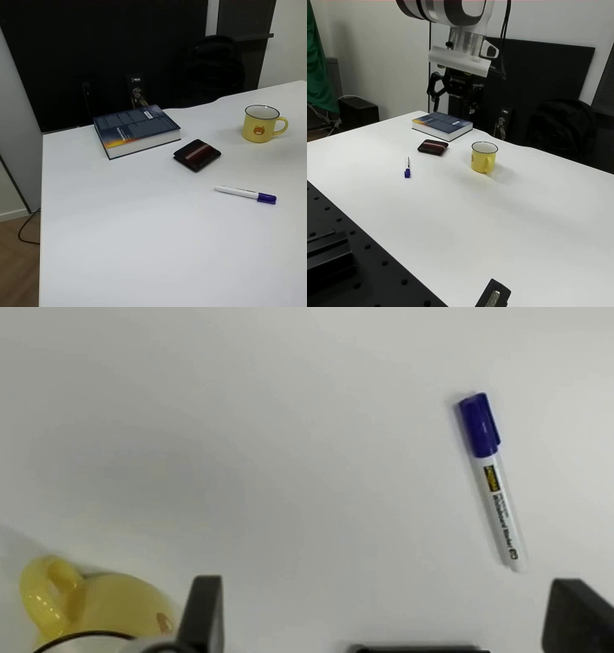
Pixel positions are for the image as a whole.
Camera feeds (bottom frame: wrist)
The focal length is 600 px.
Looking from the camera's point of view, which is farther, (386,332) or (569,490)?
(569,490)

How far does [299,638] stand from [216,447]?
0.498 ft

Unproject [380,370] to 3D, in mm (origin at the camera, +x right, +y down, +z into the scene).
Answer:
(45, -67, 382)

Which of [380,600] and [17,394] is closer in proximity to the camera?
[17,394]

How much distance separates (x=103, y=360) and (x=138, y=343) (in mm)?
22

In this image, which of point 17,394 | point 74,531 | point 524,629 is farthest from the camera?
point 524,629

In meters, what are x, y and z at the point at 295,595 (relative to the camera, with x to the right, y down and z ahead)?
(-0.008, 0.081, 0.416)

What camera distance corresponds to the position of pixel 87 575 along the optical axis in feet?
1.249

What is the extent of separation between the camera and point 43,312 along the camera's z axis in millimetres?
333

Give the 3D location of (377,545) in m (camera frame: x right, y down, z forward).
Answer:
(0.049, 0.046, 0.418)

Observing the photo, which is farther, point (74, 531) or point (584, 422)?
point (584, 422)

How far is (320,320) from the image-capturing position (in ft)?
1.200

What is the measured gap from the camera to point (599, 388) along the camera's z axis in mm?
416

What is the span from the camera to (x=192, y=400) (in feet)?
1.193

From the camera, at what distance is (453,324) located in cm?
38.3

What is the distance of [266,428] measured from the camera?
378mm

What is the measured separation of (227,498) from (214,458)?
0.092 feet

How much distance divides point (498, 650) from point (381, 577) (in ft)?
0.398

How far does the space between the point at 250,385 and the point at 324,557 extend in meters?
0.127

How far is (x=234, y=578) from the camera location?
0.403 meters

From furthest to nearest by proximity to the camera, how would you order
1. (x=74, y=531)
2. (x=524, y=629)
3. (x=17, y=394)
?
(x=524, y=629) > (x=74, y=531) > (x=17, y=394)

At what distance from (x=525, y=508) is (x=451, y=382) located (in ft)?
0.360

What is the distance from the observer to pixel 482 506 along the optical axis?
1.394 feet
